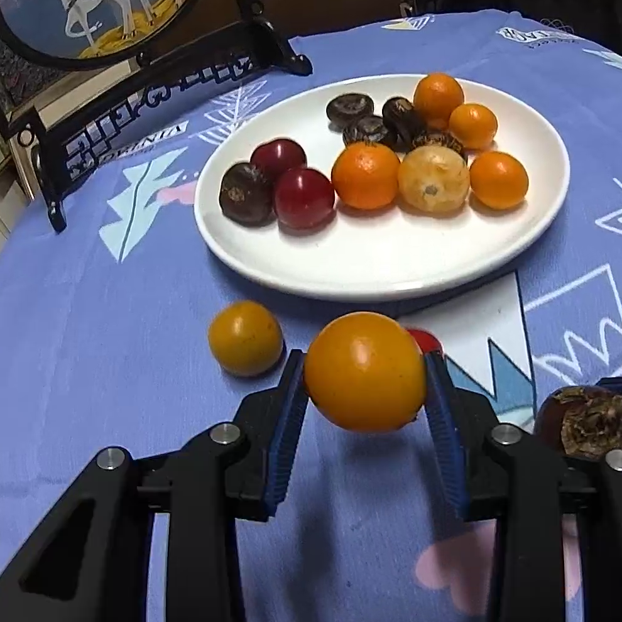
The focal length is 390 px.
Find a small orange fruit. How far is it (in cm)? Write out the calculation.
Position in the image: (245, 338)
Edges: (225, 307), (267, 373)
Size in the image = sqrt((267 - 225)**2 + (373 - 307)**2) = 78 px
Real size ~ 3.7 cm
Depth = focal length * real size / size in the image = 390 * 3.7 / 78 = 18.5 cm
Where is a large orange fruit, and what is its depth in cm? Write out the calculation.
Position in the image: (364, 371)
Edges: (305, 372), (425, 372)
Size in the image = 425 - 305 = 120 px
Real size ~ 3.4 cm
Depth = focal length * real size / size in the image = 390 * 3.4 / 120 = 11.1 cm
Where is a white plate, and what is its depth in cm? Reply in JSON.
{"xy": [382, 262], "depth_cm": 21.7}
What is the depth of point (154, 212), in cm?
30.6
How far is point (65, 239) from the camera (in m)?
0.318
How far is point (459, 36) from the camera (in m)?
0.492
